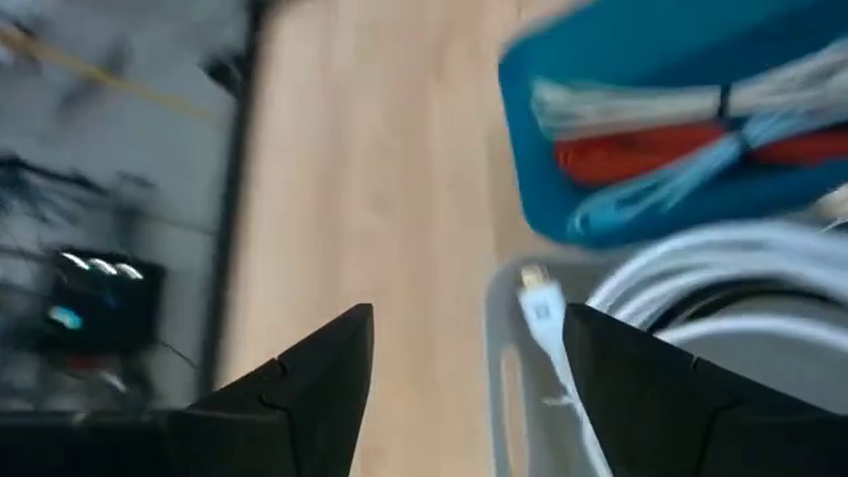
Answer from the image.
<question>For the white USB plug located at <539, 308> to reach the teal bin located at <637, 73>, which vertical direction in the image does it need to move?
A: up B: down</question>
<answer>A</answer>
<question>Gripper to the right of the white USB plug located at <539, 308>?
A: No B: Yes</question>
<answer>A</answer>
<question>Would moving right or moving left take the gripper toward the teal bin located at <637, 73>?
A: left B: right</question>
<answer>B</answer>
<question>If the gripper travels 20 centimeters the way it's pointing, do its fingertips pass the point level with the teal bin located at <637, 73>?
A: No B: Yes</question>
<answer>B</answer>
